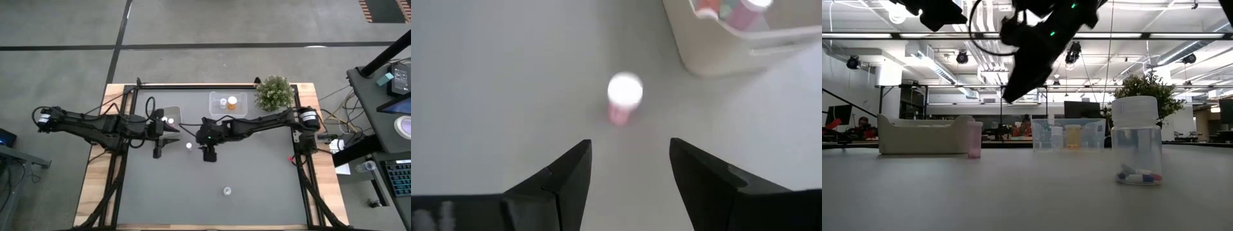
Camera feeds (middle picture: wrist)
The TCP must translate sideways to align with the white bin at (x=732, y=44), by 3 in to the right.
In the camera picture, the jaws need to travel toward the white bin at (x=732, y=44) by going up.
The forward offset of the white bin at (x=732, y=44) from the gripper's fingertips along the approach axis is 3 in.
